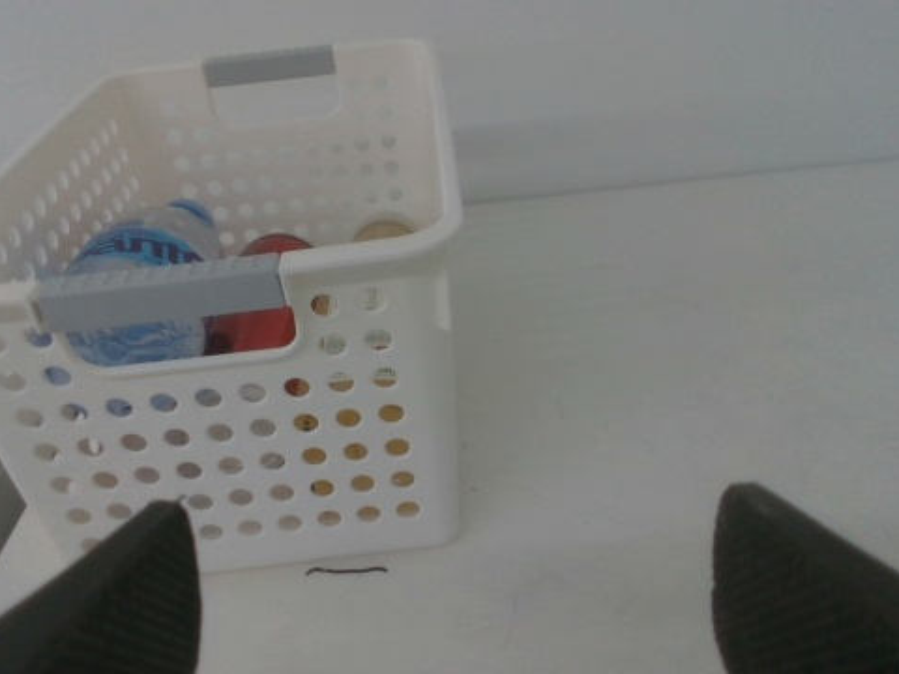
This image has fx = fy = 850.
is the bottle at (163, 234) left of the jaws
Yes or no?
yes
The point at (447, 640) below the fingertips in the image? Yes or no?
Yes.
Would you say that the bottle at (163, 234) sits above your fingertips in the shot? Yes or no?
Yes.
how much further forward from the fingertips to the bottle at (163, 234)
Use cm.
Projected onto the approach axis, the distance from the fingertips to the bottle at (163, 234) comes to 25.9 cm.
